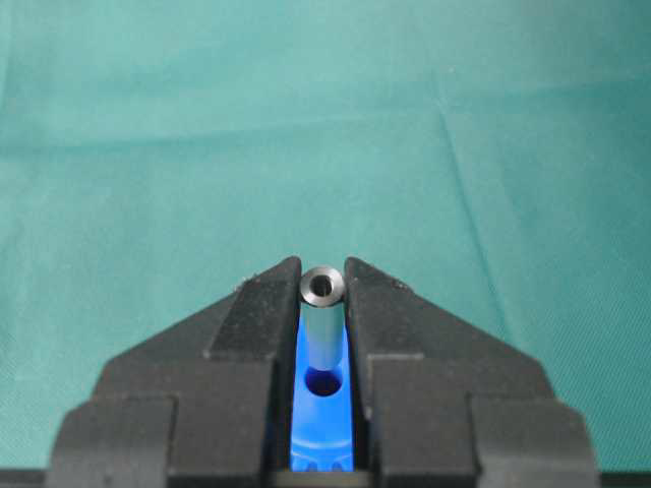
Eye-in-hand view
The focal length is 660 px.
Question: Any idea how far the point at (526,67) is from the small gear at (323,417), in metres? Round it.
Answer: 0.24 m

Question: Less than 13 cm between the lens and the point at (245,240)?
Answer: Nope

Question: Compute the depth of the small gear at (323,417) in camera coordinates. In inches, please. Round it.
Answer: 9 in

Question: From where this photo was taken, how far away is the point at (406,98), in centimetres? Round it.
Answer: 36 cm

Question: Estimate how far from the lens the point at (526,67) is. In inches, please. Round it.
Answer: 14 in

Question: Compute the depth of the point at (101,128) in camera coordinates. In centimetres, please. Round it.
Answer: 35 cm

